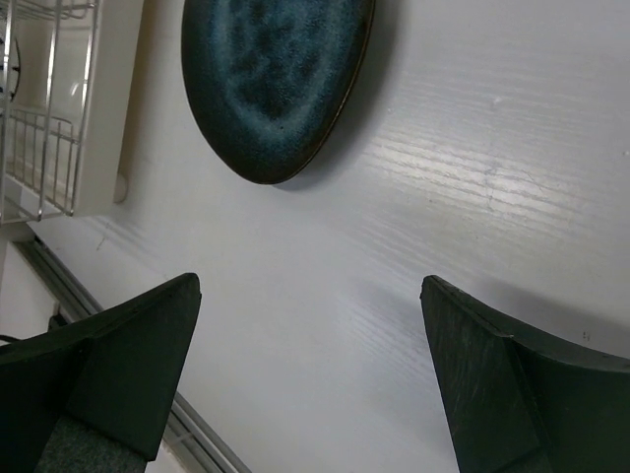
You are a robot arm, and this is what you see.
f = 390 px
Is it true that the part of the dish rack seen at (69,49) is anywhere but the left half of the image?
no
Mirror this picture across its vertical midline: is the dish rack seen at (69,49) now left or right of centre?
right
